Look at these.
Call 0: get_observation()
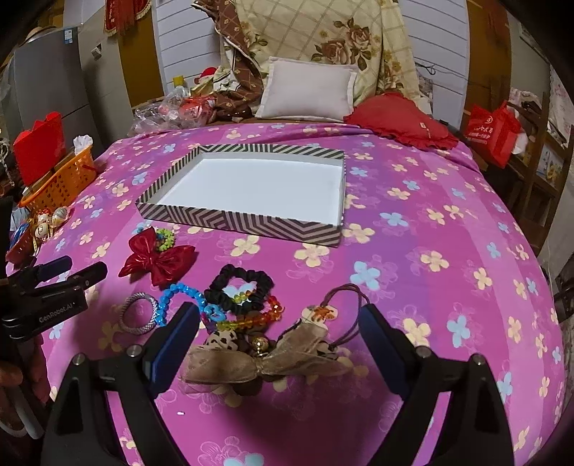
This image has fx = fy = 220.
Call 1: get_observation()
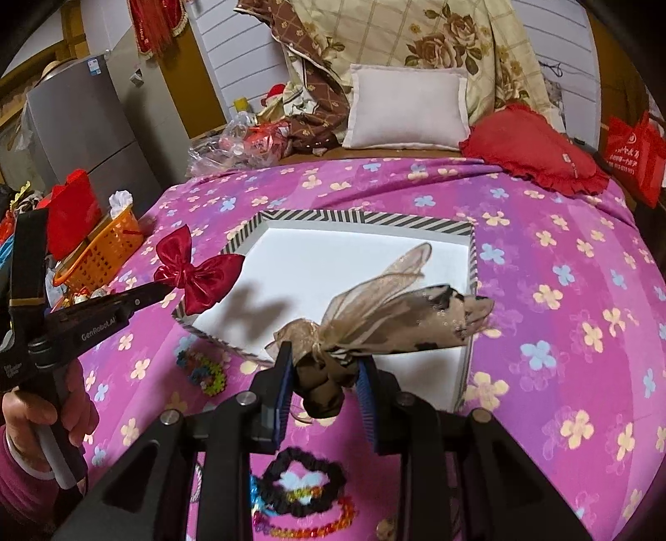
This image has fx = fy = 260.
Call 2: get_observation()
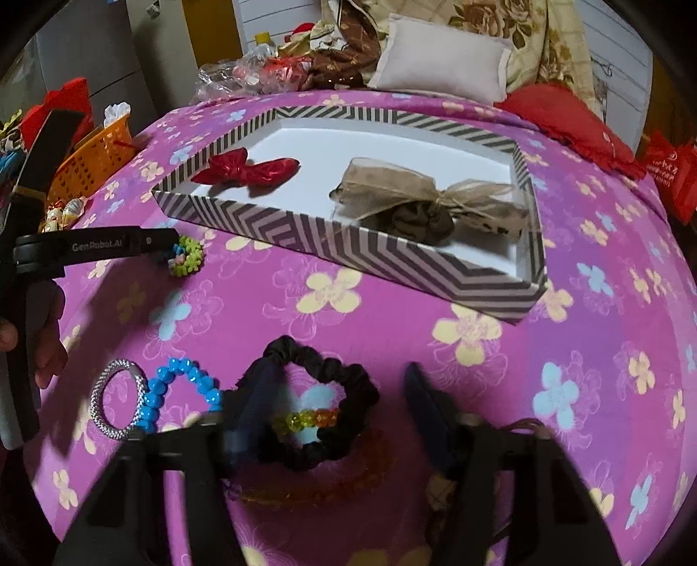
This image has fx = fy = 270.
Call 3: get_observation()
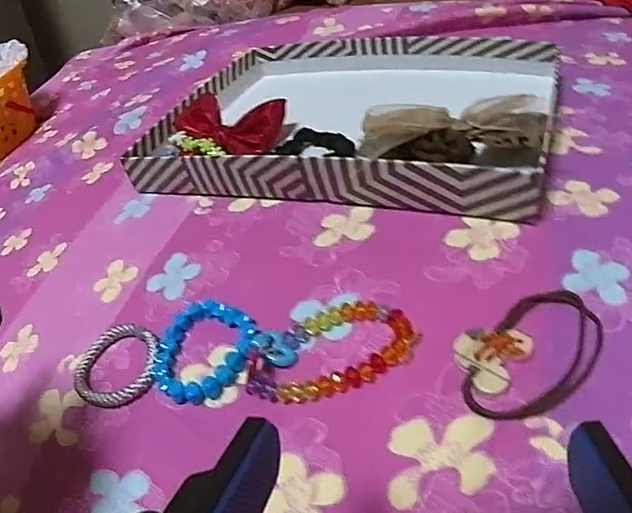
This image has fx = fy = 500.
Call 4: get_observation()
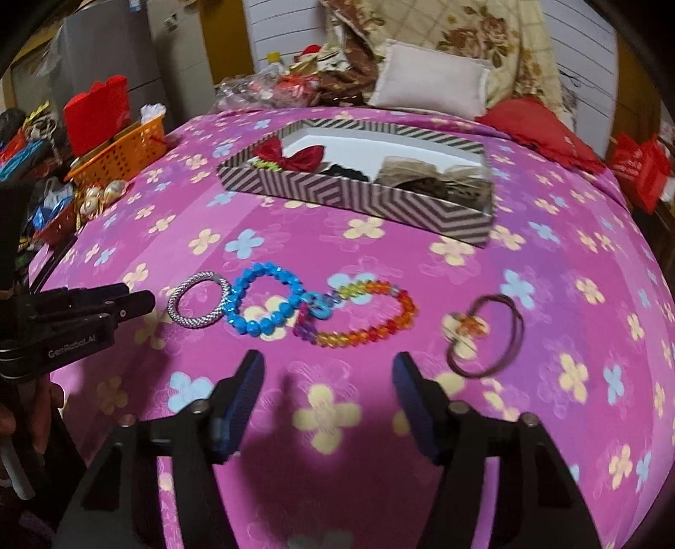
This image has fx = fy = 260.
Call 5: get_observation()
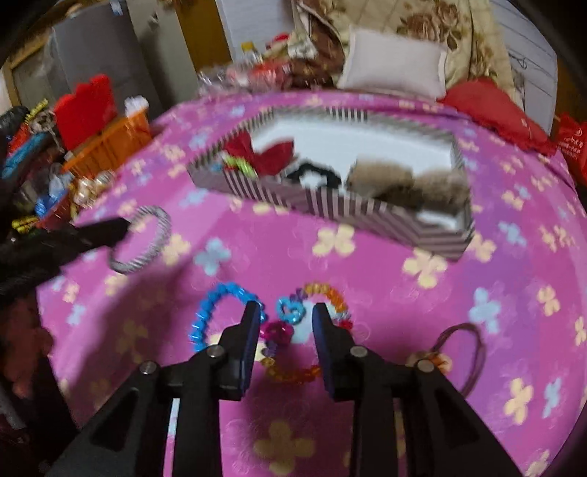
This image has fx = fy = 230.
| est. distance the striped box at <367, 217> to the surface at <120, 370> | 26.2 centimeters |
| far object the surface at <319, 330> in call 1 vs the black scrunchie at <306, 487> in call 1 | the black scrunchie at <306, 487> in call 1 |
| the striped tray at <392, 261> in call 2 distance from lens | 14.0 centimeters |
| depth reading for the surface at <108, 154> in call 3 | 51.2 centimeters |
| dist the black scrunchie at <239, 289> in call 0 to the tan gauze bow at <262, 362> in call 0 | 10.2 centimeters |
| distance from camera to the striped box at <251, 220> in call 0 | 26.8 centimeters |
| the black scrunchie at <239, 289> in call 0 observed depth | 23.4 centimeters |
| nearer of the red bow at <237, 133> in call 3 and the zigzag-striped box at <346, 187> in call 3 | the zigzag-striped box |
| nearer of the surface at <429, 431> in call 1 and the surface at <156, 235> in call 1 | the surface at <429, 431> in call 1 |
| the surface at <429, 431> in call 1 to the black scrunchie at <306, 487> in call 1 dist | 15.9 centimeters |
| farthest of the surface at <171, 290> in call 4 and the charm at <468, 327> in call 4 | the surface at <171, 290> in call 4 |
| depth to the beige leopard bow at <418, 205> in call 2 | 14.0 centimeters |
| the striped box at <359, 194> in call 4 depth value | 23.0 centimeters |
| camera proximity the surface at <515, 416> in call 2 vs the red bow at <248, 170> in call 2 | the surface at <515, 416> in call 2 |
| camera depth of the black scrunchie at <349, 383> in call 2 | 11.9 centimeters |
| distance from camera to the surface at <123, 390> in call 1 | 26.1 centimeters |
